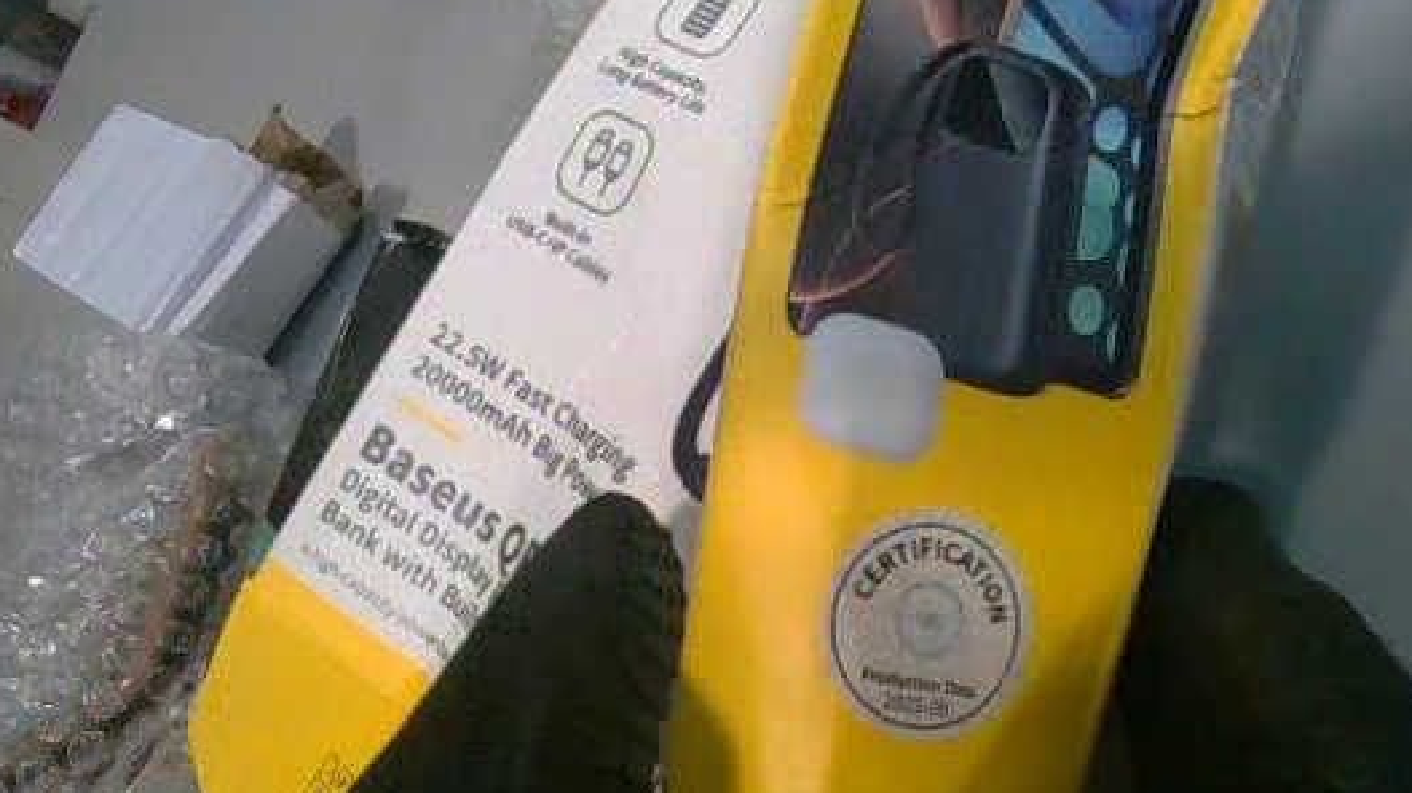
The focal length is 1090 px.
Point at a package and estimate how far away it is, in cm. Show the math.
Pixel: (1011, 175)
Endpoints: (726, 391), (1155, 509)
Size in pixels = sqrt((1155 - 726)^2 + (509 - 391)^2) = 445 px
True size ≈ 3.3 cm
Depth = focal length * true size / size in pixels = 1090 * 3.3 / 445 = 8.1 cm
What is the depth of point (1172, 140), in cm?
8.5
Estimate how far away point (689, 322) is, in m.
0.119
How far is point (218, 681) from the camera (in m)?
0.145
